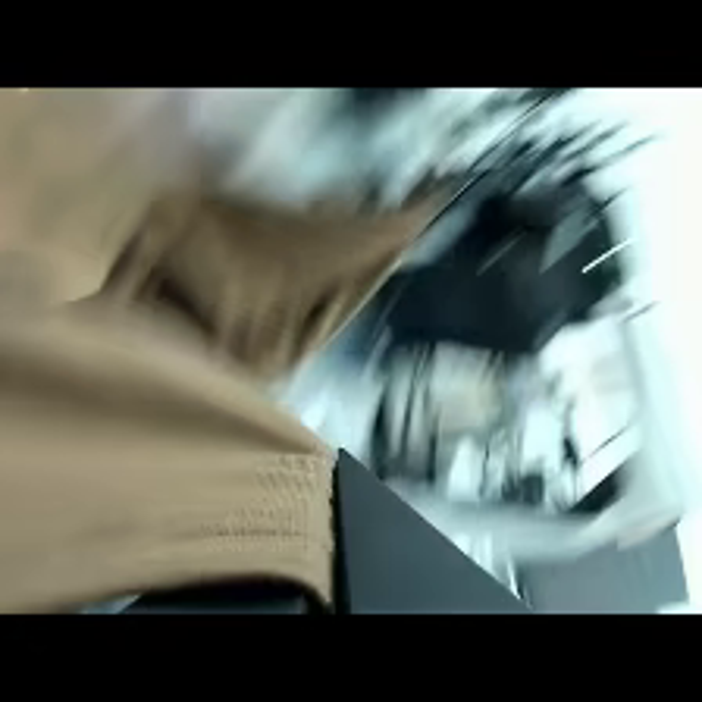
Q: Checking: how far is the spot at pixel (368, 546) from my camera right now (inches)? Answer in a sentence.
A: The estimated depth of the spot at pixel (368, 546) from the camera is 4.6in.
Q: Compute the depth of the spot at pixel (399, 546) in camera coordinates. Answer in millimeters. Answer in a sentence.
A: The spot at pixel (399, 546) has a depth from the camera of 117mm.
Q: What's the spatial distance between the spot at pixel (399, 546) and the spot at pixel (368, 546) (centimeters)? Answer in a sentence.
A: From the spot at pixel (399, 546) to the spot at pixel (368, 546) it is 0.5cm.
